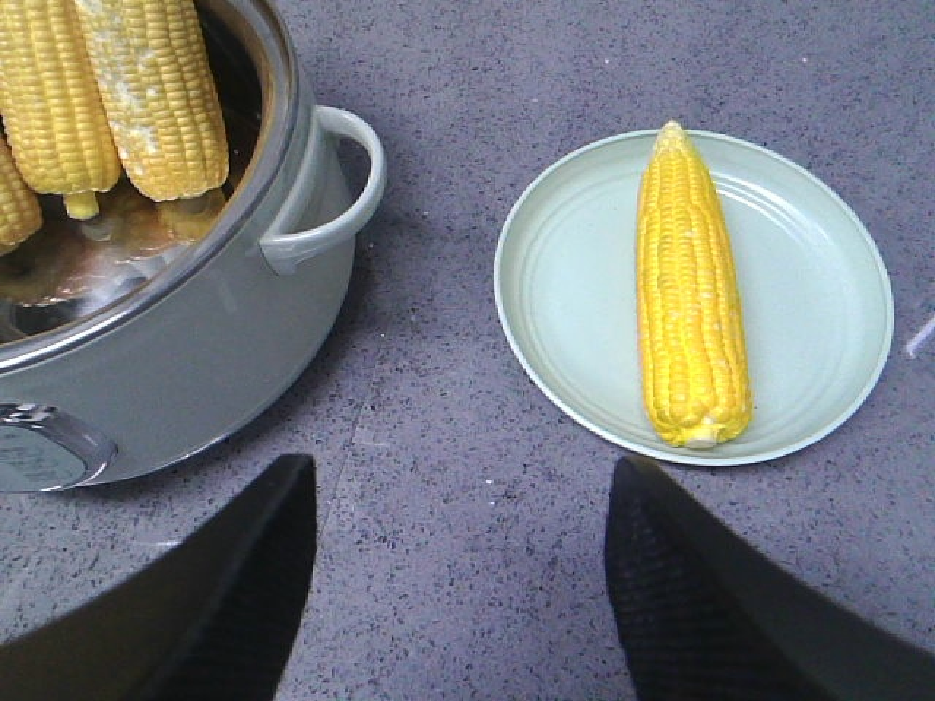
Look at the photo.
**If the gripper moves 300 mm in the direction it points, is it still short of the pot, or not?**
No

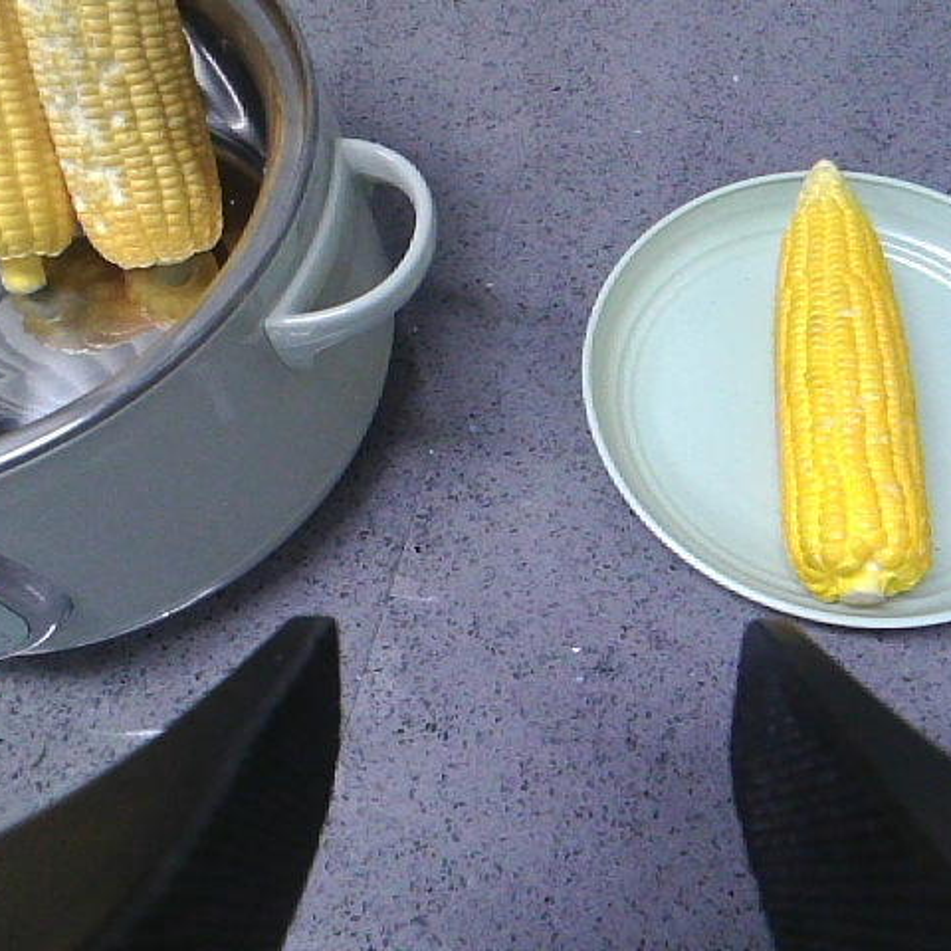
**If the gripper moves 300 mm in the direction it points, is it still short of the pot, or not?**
No

